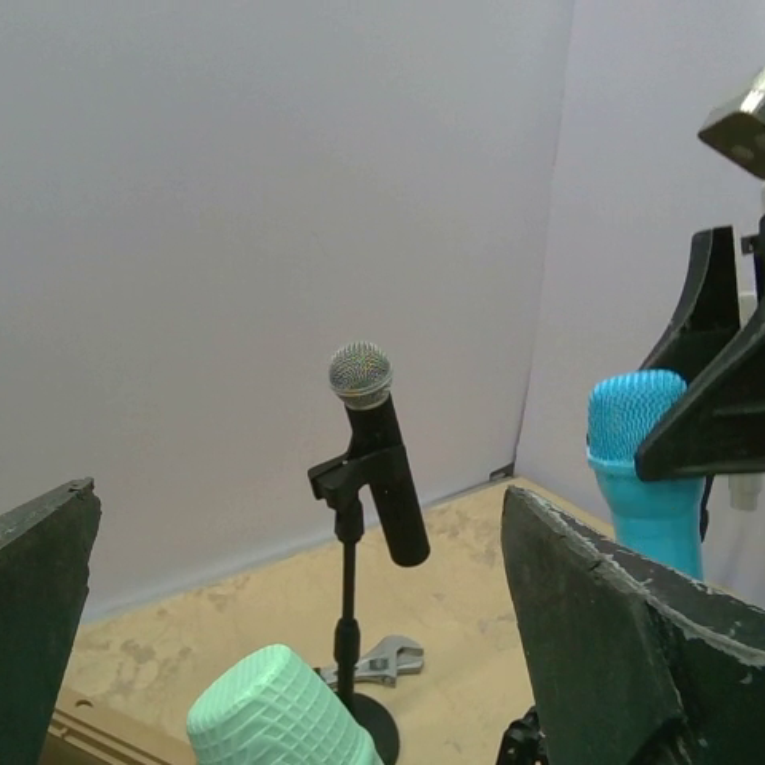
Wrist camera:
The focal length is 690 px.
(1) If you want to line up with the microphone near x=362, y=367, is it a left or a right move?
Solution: Relative to my fingers, the microphone near x=362, y=367 is on my right.
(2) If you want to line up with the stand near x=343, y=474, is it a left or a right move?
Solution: Relative to my fingers, the stand is on my right.
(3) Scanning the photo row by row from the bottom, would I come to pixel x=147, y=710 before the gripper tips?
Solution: Yes.
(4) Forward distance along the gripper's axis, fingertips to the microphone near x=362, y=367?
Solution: The approach depth from the fingertips to the microphone near x=362, y=367 is about 11.3 in.
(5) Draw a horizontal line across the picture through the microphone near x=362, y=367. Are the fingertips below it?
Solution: Yes.
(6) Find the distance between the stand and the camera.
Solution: Relative to the camera, the stand sits at a depth of 22.0 in.
